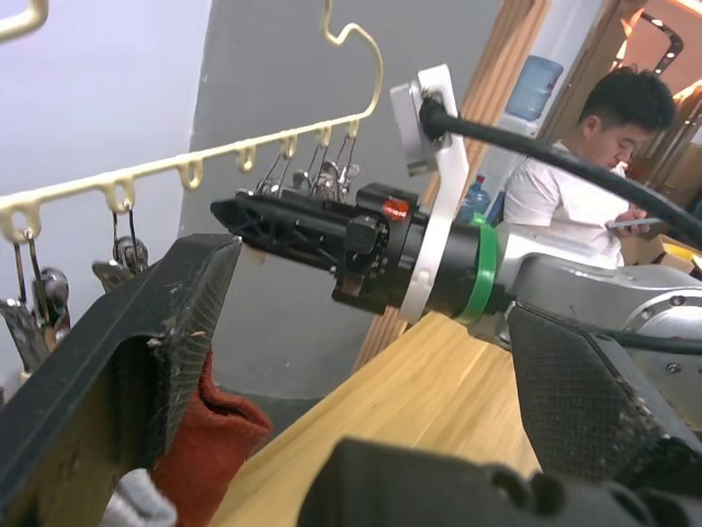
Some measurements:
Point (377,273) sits 21 cm from the camera.
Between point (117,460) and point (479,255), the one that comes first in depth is point (117,460).
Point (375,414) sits 49 cm from the camera.
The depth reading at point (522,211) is 103 cm.
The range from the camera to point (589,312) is 20 cm.
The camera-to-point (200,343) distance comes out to 7 cm.
